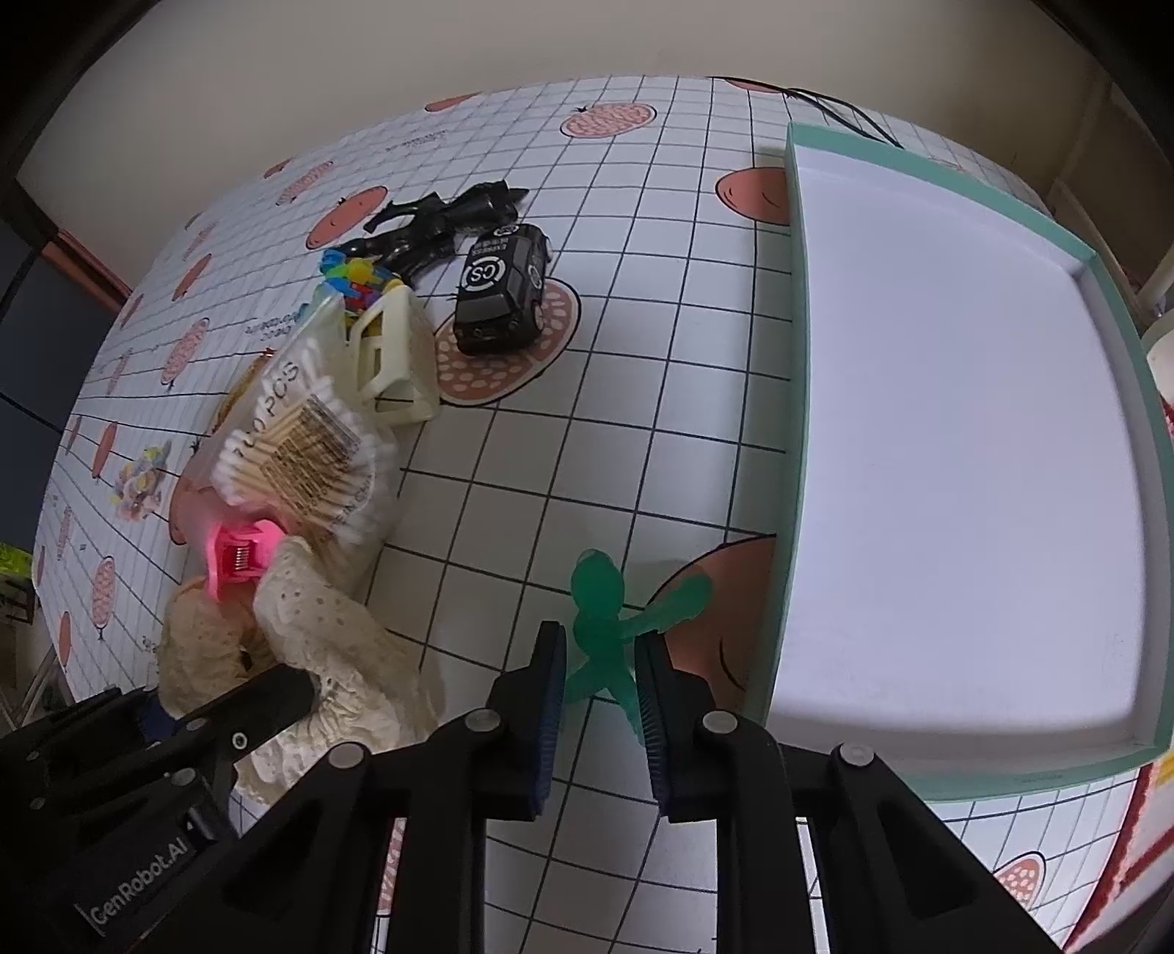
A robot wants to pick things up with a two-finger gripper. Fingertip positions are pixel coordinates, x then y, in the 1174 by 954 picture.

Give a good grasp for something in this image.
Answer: [[453, 300], [575, 274]]

